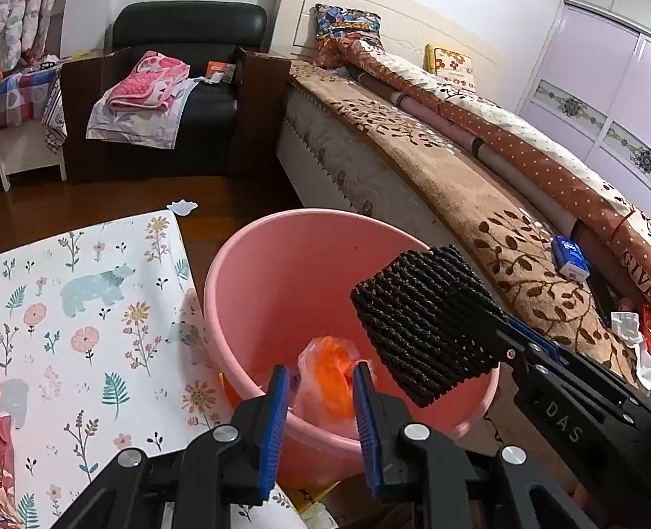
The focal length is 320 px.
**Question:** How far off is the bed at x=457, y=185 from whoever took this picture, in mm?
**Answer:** The camera is 537 mm from the bed at x=457, y=185.

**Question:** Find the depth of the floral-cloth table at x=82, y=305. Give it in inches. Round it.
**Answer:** Around 7 in.

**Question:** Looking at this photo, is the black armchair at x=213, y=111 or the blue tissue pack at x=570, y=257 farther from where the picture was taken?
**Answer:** The black armchair, by depth.

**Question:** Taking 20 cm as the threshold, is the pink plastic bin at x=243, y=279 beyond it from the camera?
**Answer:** yes

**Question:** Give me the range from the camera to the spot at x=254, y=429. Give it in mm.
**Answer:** The spot at x=254, y=429 sits about 74 mm away.

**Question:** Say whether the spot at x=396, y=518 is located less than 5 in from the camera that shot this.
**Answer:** no

